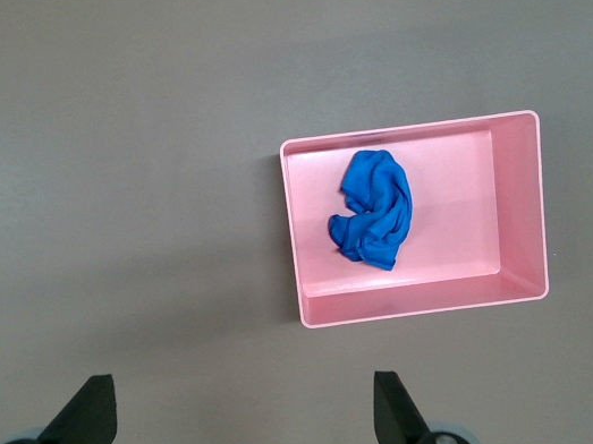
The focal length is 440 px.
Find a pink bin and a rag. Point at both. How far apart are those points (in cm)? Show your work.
Pink bin: at (420, 307), depth ≈ 57.8 cm
Rag: at (372, 208), depth ≈ 61.5 cm
Offset in the image plane ≈ 14.2 cm
Depth offset = 61.5 - 57.8 = 3.7 cm
Straight-line distance = sqrt(offset in the image plane^2 + depth offset^2) = sqrt(14.2^2 + 3.7^2) = 14.7 cm
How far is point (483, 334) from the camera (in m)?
0.661
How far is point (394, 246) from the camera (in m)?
0.614
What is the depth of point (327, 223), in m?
0.644
